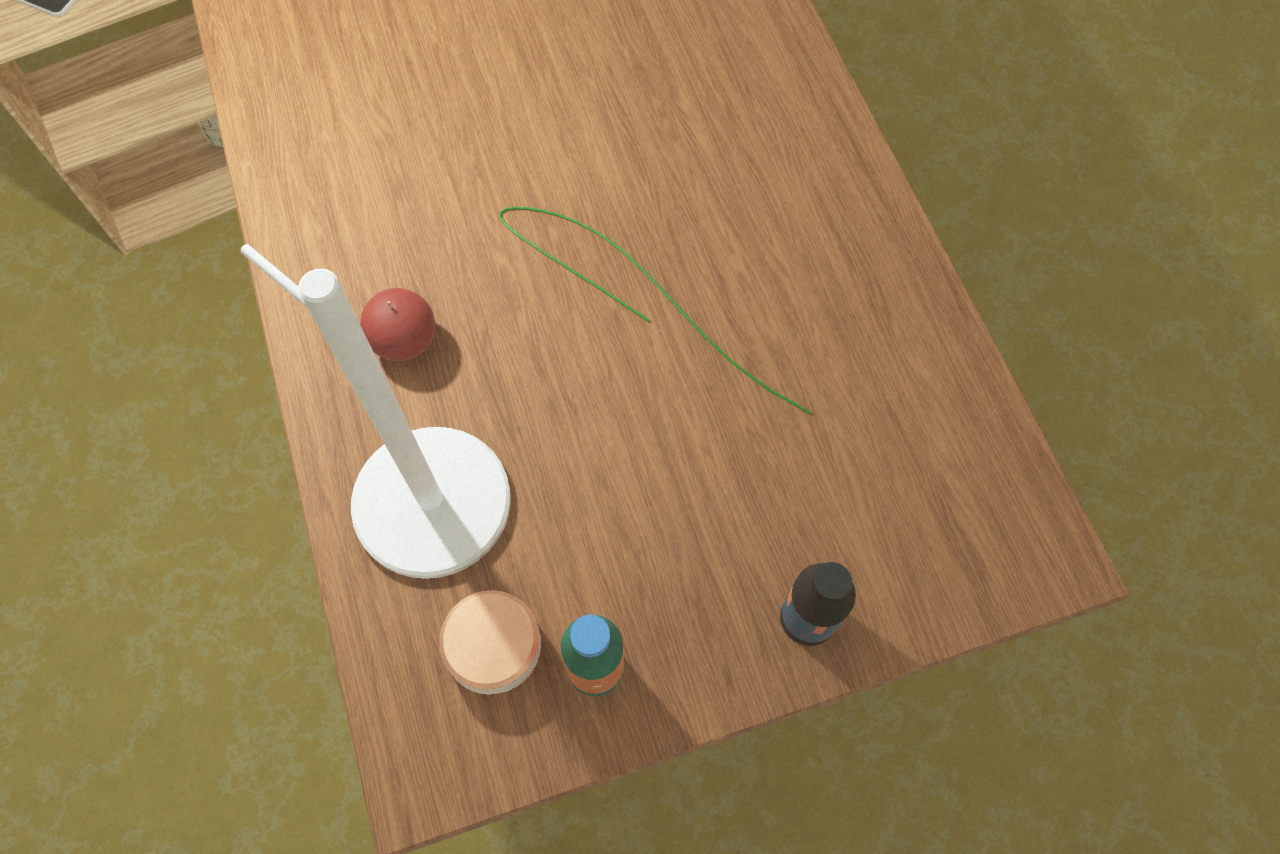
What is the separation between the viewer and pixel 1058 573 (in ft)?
3.104

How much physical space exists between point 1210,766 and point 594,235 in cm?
120.8

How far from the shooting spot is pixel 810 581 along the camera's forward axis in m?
0.832

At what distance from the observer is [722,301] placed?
1059mm

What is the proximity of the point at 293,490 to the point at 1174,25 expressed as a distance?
1933mm

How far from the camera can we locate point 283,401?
39.77 inches

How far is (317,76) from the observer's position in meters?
1.174

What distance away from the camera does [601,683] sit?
84.6 cm

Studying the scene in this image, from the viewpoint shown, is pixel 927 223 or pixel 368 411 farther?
pixel 927 223

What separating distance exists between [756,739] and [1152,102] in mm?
1458

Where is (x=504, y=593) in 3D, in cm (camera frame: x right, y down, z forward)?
(-11.8, 14.5, 90.2)

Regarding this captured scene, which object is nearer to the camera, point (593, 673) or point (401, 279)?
point (593, 673)

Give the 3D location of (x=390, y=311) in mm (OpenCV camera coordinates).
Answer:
(-235, -109, 976)

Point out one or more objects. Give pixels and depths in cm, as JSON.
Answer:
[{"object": "bottle", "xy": [818, 603], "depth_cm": 82.7}]

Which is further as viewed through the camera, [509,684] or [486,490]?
[486,490]

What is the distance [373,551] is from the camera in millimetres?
935

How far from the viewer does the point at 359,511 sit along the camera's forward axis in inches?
37.42

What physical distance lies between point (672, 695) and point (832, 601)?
0.178m
